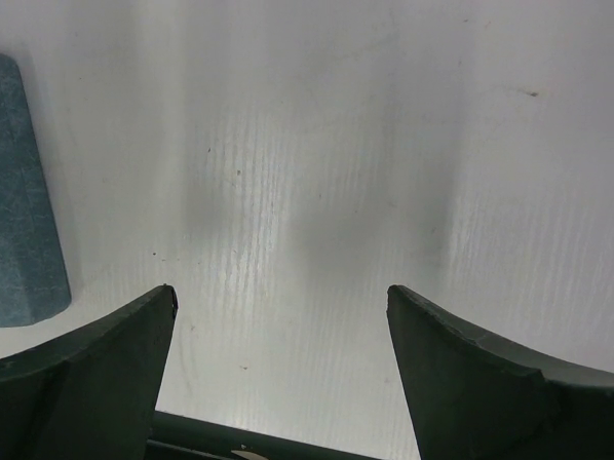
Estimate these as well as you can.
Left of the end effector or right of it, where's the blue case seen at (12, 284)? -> left
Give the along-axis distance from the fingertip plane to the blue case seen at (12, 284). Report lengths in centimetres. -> ~4.7 cm
